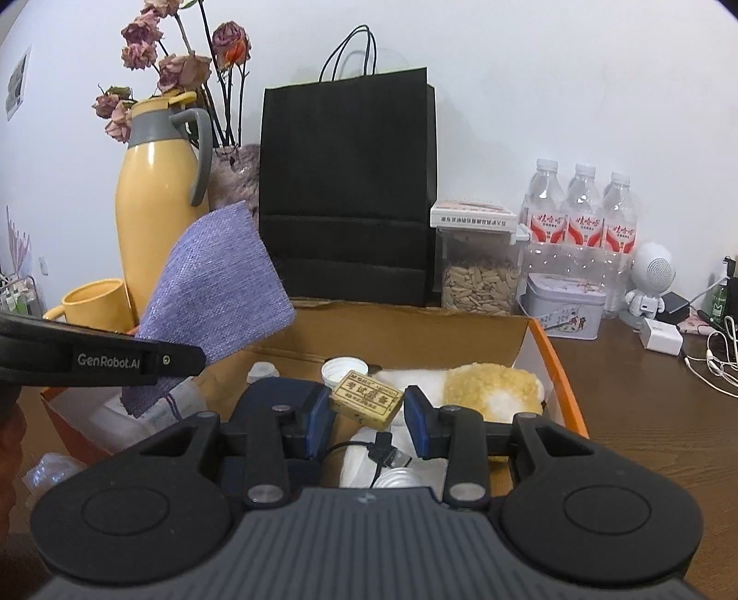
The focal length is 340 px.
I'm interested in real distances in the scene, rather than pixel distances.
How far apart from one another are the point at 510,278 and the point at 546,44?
15.23 inches

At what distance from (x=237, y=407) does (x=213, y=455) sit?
0.163 metres

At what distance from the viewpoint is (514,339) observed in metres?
0.285

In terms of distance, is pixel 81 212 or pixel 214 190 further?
pixel 81 212

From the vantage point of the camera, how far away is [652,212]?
402mm

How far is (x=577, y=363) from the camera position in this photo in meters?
0.336

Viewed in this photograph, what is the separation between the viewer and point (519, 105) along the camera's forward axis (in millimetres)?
419

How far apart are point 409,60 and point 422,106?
0.549ft

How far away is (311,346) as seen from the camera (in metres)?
0.341

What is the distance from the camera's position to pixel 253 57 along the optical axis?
19.44 inches

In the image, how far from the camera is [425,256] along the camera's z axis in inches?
17.01

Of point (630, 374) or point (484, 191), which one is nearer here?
point (630, 374)

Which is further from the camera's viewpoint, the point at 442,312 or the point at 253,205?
the point at 253,205

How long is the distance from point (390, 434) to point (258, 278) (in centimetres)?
13.4

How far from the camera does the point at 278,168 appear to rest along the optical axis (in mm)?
457

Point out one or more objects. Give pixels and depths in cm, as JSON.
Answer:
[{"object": "small tan eraser", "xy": [366, 395], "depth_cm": 14.8}]

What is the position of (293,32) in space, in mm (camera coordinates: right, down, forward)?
(-134, -495, 460)

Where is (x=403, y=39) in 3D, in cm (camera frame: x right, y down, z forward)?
(5.6, -43.0, 42.6)
